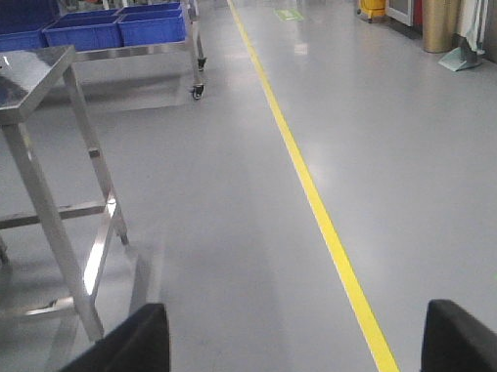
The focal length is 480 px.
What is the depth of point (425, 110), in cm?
311.1
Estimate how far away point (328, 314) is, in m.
1.440
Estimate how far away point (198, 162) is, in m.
2.688
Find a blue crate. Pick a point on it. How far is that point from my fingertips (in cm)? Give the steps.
Where the fingertips would meet: pixel (300, 333), depth ≈ 12.0 cm
Blue crate: pixel (91, 33), depth ≈ 335.5 cm
Forward = object depth - fingertip depth = 335.5 - 12.0 = 323.5 cm
Right of the fingertips ≈ -143.3 cm
Down from the fingertips ≈ -126.9 cm
Distance = √(forward² + right² + down²) = √(323.5² + (-143.3)² + (-126.9)²) = 375.9 cm
